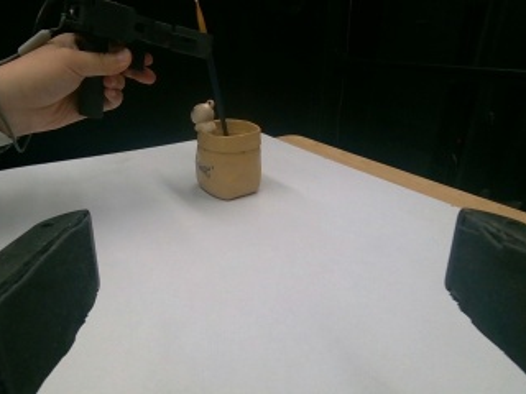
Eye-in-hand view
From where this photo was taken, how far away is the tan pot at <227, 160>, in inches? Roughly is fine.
15in
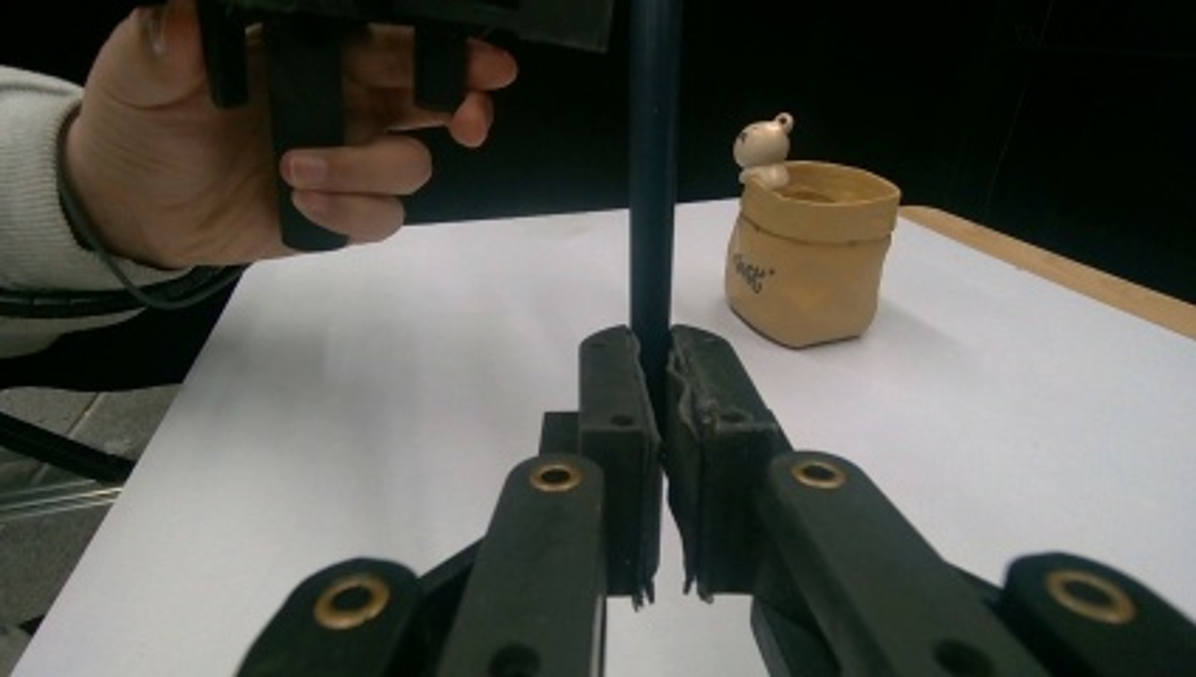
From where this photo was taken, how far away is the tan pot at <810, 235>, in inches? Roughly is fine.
11in
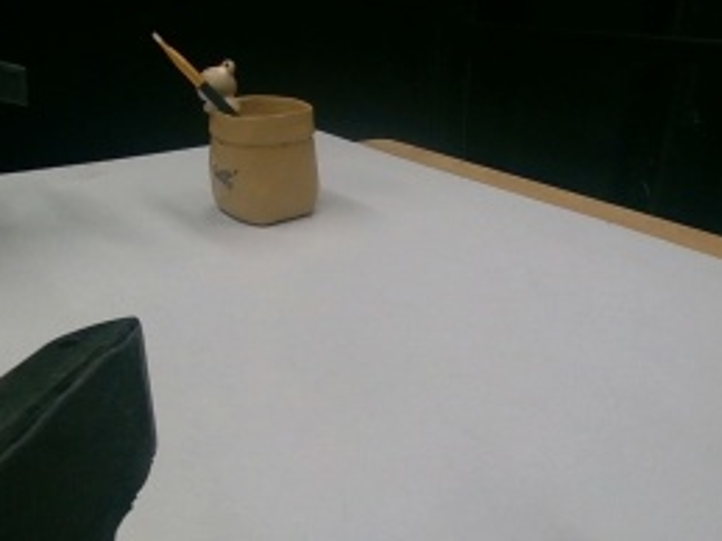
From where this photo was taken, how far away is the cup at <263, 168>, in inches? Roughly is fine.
16in
